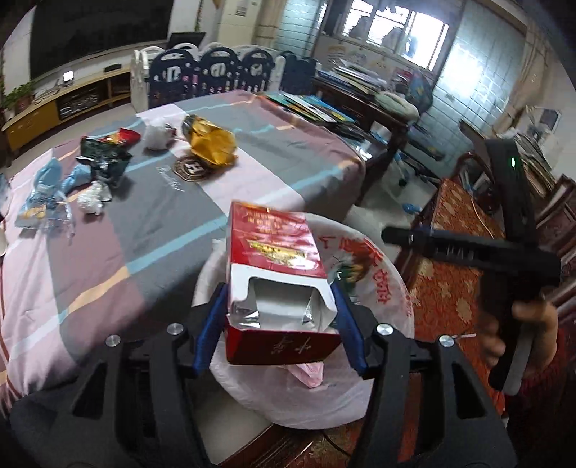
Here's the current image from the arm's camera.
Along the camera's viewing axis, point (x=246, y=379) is 19.6 cm out.
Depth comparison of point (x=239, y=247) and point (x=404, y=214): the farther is point (x=404, y=214).
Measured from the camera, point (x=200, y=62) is 118.6 cm away.
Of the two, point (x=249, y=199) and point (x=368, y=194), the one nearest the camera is point (x=249, y=199).
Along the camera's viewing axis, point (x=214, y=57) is 121.2 cm out.
